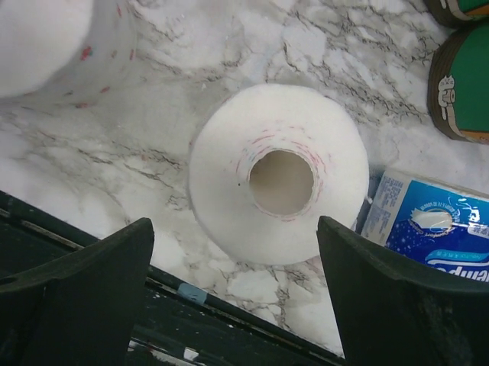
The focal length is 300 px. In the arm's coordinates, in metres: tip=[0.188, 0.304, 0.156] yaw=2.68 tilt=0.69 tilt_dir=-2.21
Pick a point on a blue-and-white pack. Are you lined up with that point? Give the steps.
Blue-and-white pack: at (430, 221)
Going straight down, the gripper lands at: (229, 209)
Error right in the picture ≈ 0.157 m
Error up in the picture ≈ -0.027 m
Picture right, in the arm's axes = (cos(yaw), sin(yaw)) = (cos(2.68), sin(2.68)) = (-0.895, 0.445)
Picture up, in the arm's axes = (-sin(yaw), cos(yaw)) = (-0.445, -0.895)
Move = error right · picture right + error up · picture up = 0.157 · (-0.895, 0.445) + (-0.027) · (-0.445, -0.895) = (-0.129, 0.094) m
Goal = tip + move = (0.188, 0.304) + (-0.129, 0.094) = (0.059, 0.398) m
Length of the move = √((-0.129)² + 0.094²) = 0.160 m
Lined up (within 0.02 m)? 0.160 ≥ 0.02, so no
